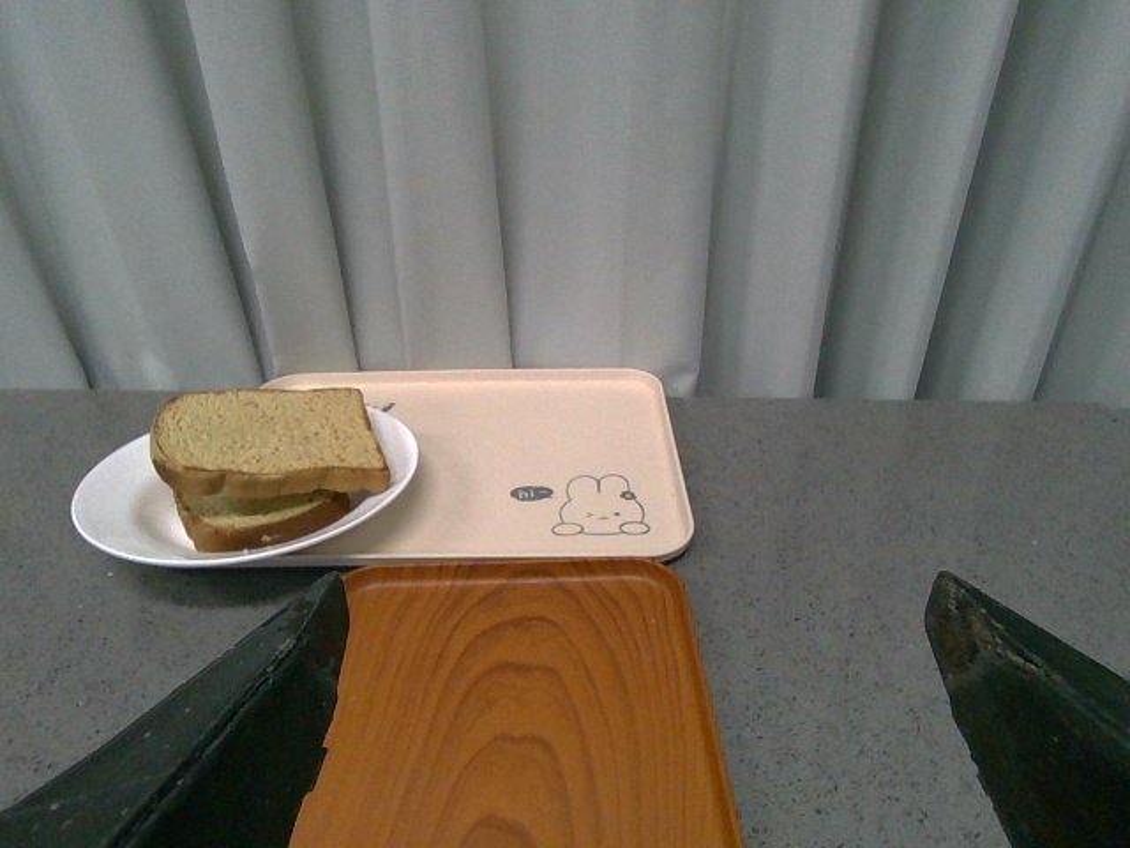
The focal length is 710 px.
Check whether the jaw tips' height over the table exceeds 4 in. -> yes
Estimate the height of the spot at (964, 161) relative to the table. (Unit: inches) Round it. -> 8
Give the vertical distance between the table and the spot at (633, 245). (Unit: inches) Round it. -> 5
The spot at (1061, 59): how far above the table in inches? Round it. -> 11
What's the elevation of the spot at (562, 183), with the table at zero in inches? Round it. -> 7
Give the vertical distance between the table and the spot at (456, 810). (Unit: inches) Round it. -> 0
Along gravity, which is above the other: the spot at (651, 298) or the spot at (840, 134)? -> spot at (840, 134)
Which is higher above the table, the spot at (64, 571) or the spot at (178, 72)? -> spot at (178, 72)
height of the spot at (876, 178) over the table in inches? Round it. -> 7
